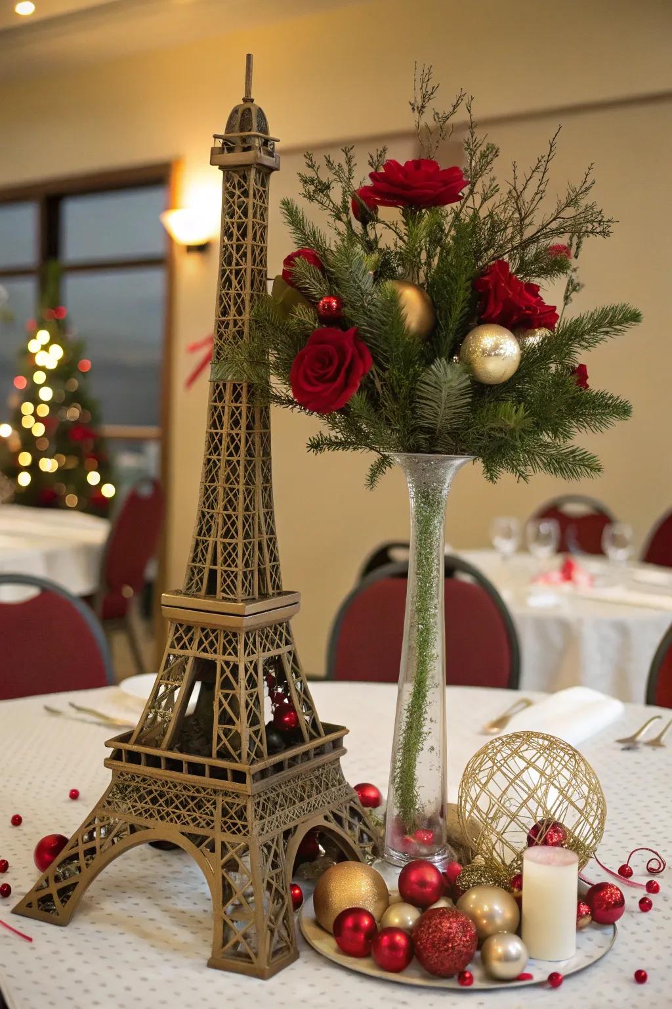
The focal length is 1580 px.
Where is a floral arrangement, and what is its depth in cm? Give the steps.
Position in the image: (438, 310)
Edges: (286, 222), (628, 404)
Apparent span = sqrt((628 - 286)^2 + (404 - 222)^2) = 387 px
Physical span: about 36.5 cm
Distance = focal length * physical span / apparent span = 1580 * 36.5 / 387 = 149.0 cm
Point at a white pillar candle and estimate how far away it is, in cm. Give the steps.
Position in the image: (549, 902)
Edges: (549, 847), (550, 958)
Apparent span = sqrt((550 - 549)^2 + (958 - 847)^2) = 111 px
Physical span: about 9.7 cm
Distance = focal length * physical span / apparent span = 1580 * 9.7 / 111 = 138.1 cm
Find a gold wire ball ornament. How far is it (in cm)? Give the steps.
Position in the image: (530, 798)
Edges: (457, 799), (604, 797)
Apparent span = sqrt((604 - 457)^2 + (799 - 797)^2) = 147 px
Physical span: about 14.0 cm
Distance = focal length * physical span / apparent span = 1580 * 14.0 / 147 = 150.5 cm
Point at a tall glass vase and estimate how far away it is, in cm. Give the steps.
Position in the image: (423, 674)
Edges: (414, 856), (429, 456)
Apparent span = sqrt((429 - 414)^2 + (856 - 456)^2) = 400 px
Physical span: about 39.1 cm
Distance = focal length * physical span / apparent span = 1580 * 39.1 / 400 = 154.4 cm
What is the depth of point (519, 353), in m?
1.47
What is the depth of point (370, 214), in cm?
155.1
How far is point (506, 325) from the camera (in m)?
1.49
